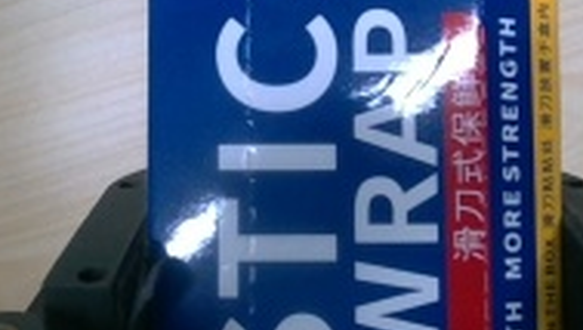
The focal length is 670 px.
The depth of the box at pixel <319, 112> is 8.5 centimeters.
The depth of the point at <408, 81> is 8.6 centimeters.
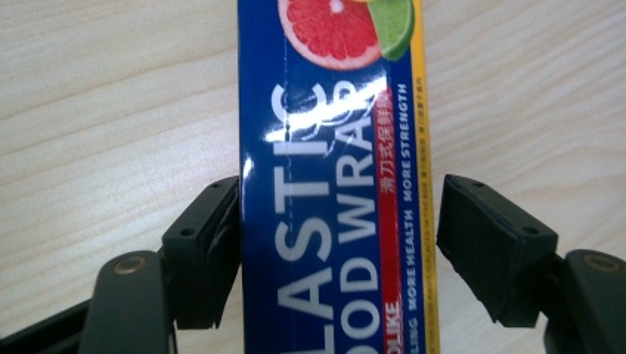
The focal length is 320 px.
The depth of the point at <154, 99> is 12.8 centimeters.
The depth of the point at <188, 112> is 13.0 centimeters.
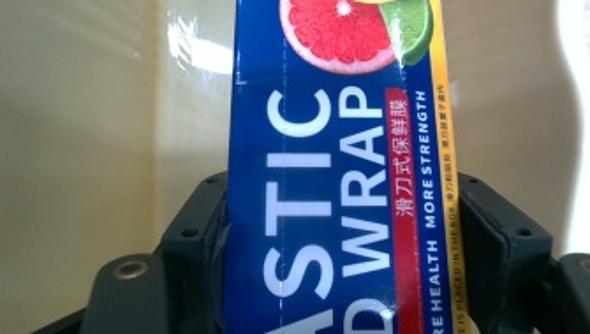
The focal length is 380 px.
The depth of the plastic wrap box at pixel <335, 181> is 8.6 centimeters.
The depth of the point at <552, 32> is 11.7 centimeters.
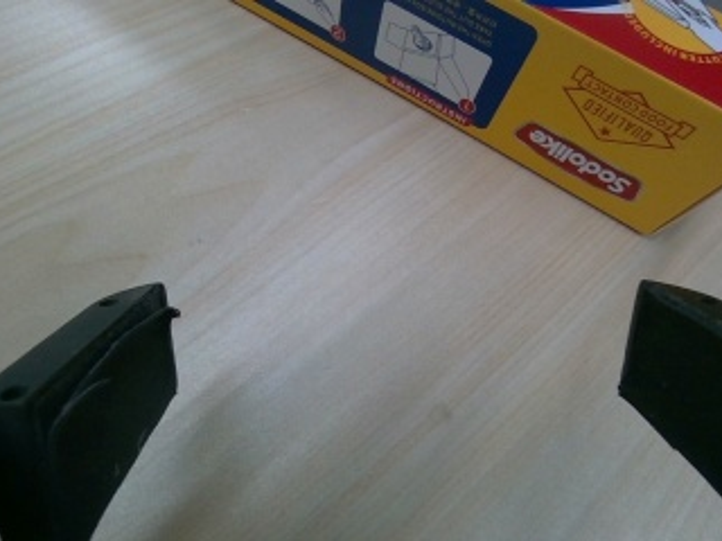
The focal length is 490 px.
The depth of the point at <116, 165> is 14.8 centimeters.
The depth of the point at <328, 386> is 13.3 centimeters.
